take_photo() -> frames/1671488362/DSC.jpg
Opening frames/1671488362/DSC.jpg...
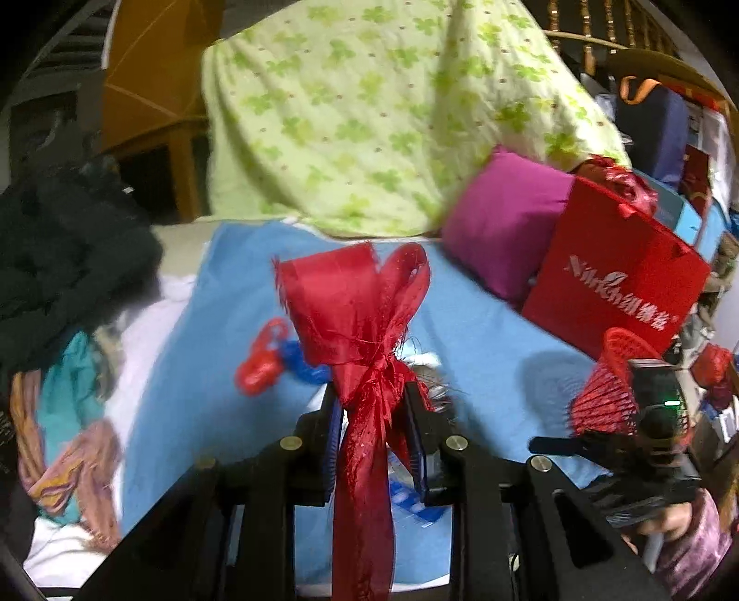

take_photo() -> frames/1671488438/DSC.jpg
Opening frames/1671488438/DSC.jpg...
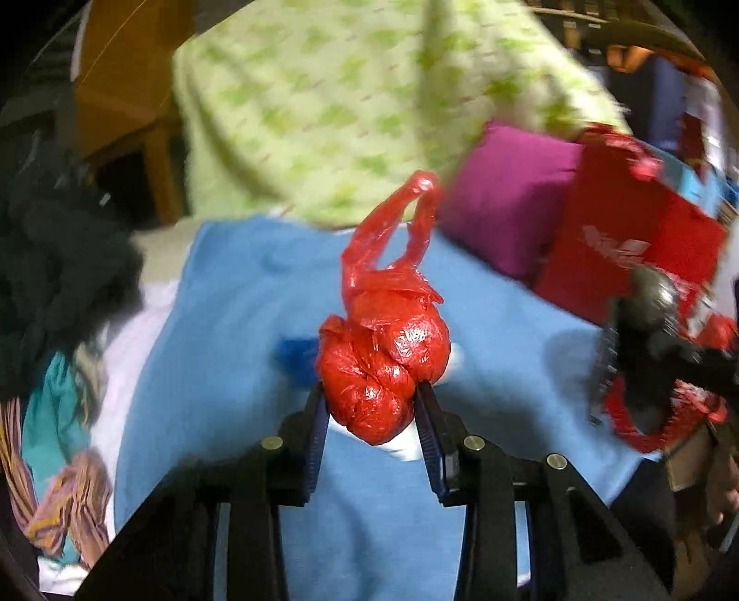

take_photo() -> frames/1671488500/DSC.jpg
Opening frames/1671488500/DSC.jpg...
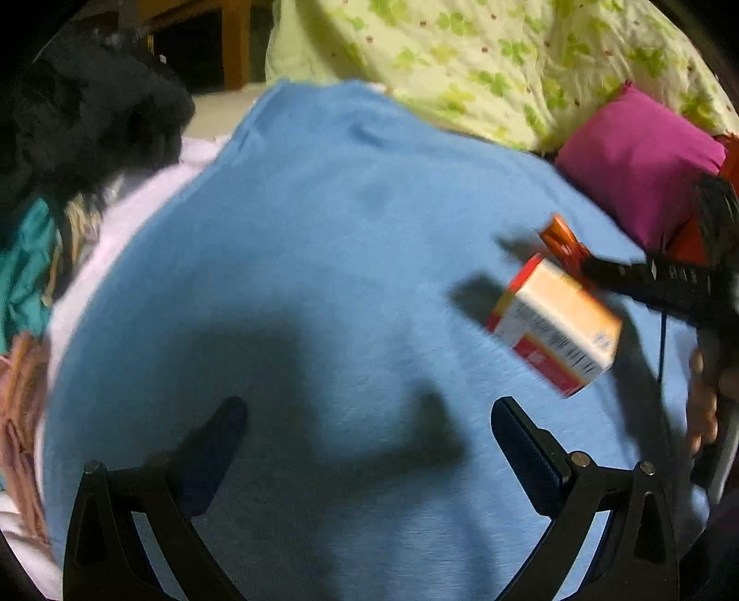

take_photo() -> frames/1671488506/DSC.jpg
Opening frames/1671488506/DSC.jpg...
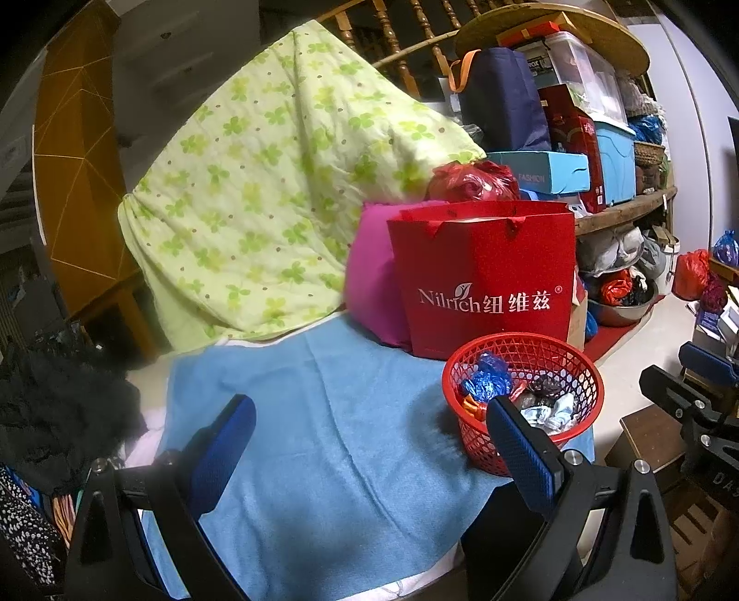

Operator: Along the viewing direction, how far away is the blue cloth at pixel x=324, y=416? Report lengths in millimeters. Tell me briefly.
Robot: Around 562 mm.
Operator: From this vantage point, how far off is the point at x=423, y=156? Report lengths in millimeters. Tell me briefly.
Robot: The depth is 682 mm.
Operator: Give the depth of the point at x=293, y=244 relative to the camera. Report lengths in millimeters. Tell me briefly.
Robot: 1141 mm, roughly.
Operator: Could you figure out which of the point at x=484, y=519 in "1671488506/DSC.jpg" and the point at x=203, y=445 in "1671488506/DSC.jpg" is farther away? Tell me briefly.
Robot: The point at x=484, y=519 in "1671488506/DSC.jpg" sits farther back.
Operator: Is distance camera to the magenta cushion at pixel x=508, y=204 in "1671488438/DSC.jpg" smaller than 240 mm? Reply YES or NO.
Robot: NO.
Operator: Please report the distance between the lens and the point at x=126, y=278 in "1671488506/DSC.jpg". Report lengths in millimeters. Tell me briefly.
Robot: I'd say 849 mm.
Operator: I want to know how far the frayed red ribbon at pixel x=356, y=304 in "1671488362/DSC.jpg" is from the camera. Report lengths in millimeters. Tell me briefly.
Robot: It's roughly 109 mm from the lens.
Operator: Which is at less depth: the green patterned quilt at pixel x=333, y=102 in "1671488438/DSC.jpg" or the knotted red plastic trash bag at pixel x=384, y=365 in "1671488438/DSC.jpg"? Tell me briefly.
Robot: The knotted red plastic trash bag, by the look of it.
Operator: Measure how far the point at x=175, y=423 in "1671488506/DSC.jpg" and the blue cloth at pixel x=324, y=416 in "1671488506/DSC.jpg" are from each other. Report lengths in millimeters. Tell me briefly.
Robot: That's roughly 495 mm.
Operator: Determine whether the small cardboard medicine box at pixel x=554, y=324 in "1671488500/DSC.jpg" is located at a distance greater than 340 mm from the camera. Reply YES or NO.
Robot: NO.
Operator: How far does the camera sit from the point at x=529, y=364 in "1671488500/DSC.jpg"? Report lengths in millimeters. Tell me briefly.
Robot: That's 167 mm.
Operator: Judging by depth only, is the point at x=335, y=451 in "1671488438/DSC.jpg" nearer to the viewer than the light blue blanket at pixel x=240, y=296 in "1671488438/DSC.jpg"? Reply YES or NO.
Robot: YES.
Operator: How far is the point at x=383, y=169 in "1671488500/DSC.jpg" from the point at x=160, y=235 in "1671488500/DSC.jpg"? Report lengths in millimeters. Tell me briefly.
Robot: Roughly 269 mm.
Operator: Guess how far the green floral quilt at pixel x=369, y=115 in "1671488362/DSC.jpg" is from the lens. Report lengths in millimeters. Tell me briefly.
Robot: It's 846 mm away.
